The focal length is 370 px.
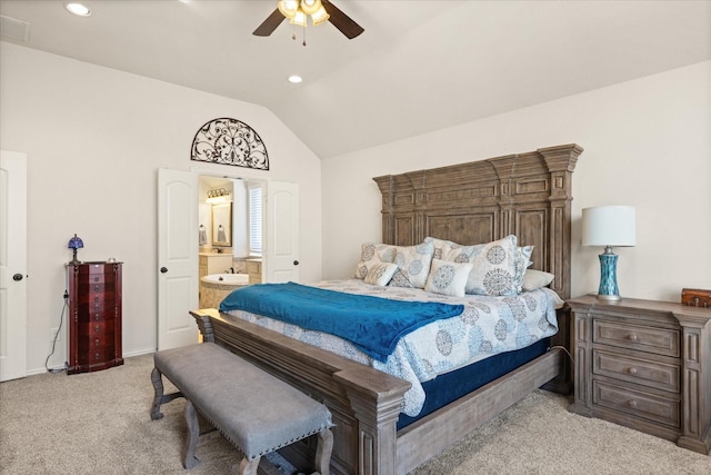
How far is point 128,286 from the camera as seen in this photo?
4.01 meters

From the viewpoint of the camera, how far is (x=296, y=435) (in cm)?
155

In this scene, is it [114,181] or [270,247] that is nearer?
[114,181]

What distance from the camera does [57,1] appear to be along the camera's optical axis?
9.27ft

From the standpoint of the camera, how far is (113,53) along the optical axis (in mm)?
3621

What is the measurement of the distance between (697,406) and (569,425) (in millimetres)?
704

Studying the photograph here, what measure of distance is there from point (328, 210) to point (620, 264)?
3.79 m

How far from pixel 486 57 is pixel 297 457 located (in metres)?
3.29

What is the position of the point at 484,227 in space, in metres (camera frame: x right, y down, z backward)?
(1.30, -0.10, -3.70)

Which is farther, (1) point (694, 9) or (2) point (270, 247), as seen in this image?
(2) point (270, 247)

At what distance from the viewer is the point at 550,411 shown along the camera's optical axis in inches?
106

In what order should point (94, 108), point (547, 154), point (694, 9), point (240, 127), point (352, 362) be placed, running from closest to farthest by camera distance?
1. point (352, 362)
2. point (694, 9)
3. point (547, 154)
4. point (94, 108)
5. point (240, 127)

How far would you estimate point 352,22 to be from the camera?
8.17 feet

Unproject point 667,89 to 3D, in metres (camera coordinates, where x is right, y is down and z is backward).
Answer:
(2.29, -1.09, -2.71)

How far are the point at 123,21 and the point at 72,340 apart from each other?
2.89 meters

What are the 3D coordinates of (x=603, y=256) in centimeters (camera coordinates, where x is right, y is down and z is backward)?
(185, 14, -275)

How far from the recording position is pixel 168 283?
13.7ft

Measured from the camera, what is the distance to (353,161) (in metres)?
5.26

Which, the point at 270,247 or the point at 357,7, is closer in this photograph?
the point at 357,7

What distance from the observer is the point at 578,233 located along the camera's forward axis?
314 cm

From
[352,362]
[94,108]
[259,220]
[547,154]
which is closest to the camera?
[352,362]

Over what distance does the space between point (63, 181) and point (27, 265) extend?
2.80 feet

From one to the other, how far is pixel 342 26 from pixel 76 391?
3.55m
